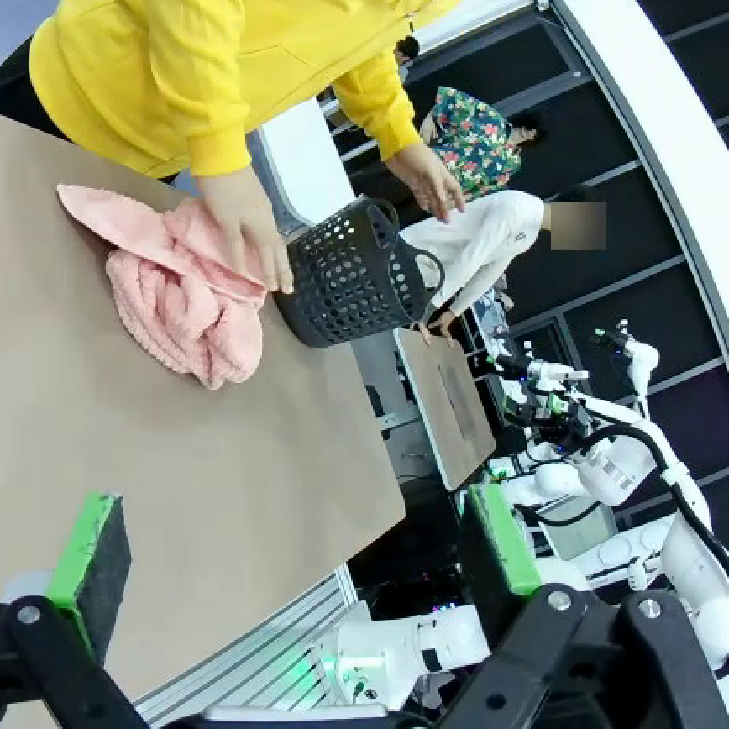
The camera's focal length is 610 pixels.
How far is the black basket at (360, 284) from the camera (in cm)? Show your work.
Physical size ~ 20.6 cm
Edge pixels: (319, 224), (387, 330)
Size in pixels = sqrt((387 - 319)**2 + (330 - 224)**2) = 126 px
Distance from the camera = focal length * physical size / size in pixels = 610 * 20.6 / 126 = 99.7 cm
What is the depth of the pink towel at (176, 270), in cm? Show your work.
Physical size ~ 14.1 cm
Edge pixels: (116, 301), (224, 246)
Size in pixels = sqrt((224 - 116)**2 + (301 - 246)**2) = 121 px
Distance from the camera = focal length * physical size / size in pixels = 610 * 14.1 / 121 = 71.1 cm
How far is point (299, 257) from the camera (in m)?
0.998
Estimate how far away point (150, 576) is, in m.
0.535
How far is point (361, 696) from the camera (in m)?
0.941
